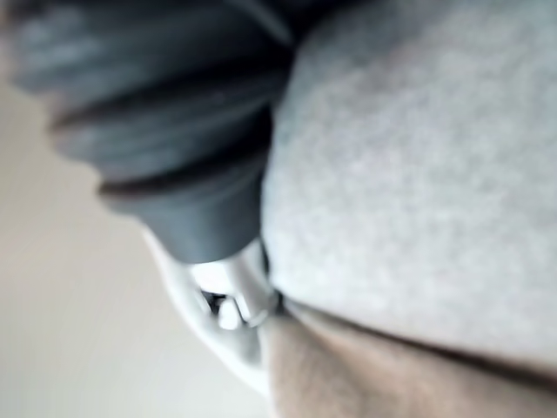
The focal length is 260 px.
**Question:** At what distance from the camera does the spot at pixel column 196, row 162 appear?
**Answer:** 6.5 cm

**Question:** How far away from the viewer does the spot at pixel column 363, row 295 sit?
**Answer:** 6.4 cm

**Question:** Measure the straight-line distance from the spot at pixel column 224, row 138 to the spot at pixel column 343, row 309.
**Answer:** 5.4 cm

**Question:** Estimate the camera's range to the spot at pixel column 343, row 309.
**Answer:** 6.9 cm

